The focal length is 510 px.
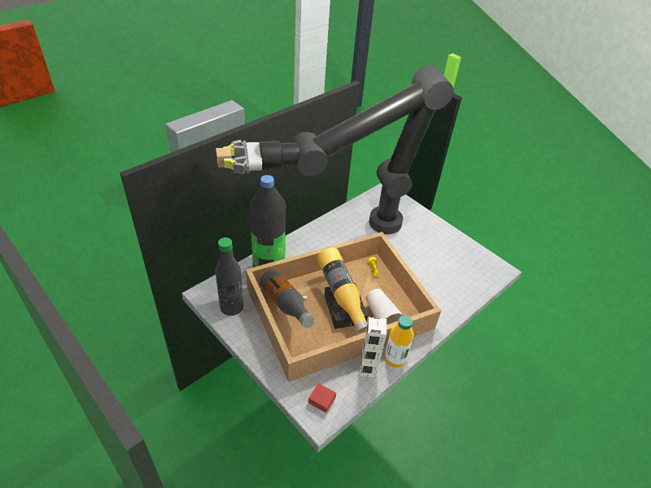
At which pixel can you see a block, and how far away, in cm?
(222,155), 123.1 cm

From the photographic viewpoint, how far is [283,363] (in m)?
1.169

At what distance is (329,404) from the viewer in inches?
44.16

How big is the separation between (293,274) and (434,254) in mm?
426

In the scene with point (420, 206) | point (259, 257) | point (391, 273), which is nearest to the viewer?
point (259, 257)

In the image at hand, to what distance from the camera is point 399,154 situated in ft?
4.522

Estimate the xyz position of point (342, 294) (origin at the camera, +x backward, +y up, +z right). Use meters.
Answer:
(-1.250, -0.122, 0.043)

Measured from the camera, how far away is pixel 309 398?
1.122 m

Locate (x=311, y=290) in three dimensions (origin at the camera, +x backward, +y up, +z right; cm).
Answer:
(-136.5, -12.5, -3.8)

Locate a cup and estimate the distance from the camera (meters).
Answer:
(382, 307), 1.263 meters

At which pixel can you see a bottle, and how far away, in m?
(399, 342), 1.146 m

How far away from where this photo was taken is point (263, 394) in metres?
1.937

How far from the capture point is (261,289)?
53.49 inches

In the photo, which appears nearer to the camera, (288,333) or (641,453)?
(288,333)

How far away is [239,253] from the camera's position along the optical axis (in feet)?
5.579

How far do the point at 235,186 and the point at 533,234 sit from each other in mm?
1799

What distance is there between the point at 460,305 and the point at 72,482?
1.371m

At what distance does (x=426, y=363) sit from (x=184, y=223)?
1164 millimetres

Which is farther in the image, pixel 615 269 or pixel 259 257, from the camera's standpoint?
pixel 615 269

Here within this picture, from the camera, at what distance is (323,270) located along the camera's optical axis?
1310mm
